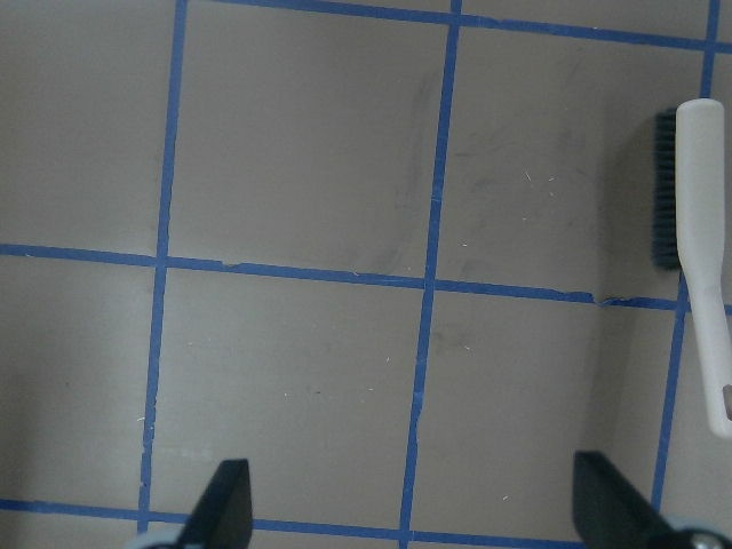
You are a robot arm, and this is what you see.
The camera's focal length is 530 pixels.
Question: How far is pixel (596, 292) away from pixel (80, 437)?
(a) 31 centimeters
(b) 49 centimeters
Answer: b

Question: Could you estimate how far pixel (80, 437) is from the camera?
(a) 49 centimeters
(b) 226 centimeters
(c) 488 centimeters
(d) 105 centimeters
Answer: a

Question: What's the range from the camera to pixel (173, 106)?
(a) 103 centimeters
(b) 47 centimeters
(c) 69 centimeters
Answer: b

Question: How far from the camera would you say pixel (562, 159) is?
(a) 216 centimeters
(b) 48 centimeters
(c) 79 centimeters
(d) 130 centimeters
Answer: b

